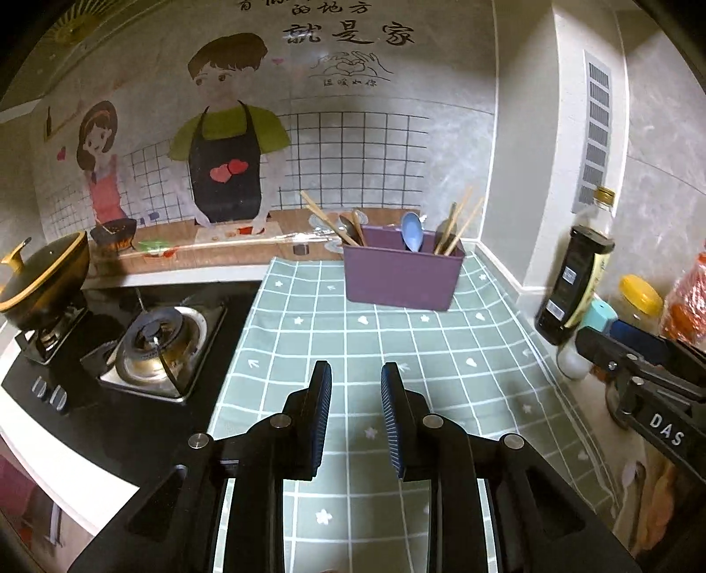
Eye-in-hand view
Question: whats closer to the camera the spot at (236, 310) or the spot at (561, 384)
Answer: the spot at (561, 384)

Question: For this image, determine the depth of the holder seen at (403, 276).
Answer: 41.5 centimeters

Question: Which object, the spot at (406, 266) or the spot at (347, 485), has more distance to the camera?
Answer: the spot at (406, 266)

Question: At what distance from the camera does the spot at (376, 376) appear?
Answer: 33.5 centimeters

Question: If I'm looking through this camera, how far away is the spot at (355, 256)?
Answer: 41.1 centimeters

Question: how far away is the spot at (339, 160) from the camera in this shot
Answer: 46.5 centimeters

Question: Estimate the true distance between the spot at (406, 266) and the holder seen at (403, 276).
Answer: 1.7 centimeters

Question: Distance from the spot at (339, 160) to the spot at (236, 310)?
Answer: 33.1 centimeters

